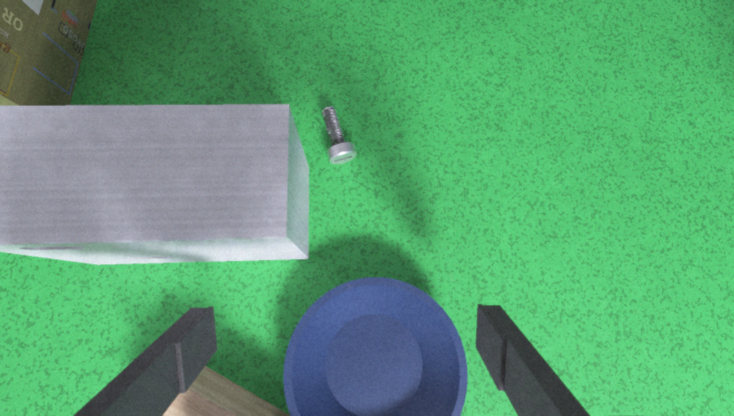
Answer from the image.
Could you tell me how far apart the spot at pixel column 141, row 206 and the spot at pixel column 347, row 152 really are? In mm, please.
Around 99 millimetres
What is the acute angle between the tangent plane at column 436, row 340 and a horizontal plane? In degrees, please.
Around 49°
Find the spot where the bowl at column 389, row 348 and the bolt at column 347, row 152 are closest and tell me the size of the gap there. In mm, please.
Around 65 millimetres
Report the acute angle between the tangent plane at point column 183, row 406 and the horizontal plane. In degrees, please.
Around 0°
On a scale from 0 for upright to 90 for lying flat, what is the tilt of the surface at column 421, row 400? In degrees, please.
Around 43°
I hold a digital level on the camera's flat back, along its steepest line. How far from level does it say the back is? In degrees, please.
Around 14°
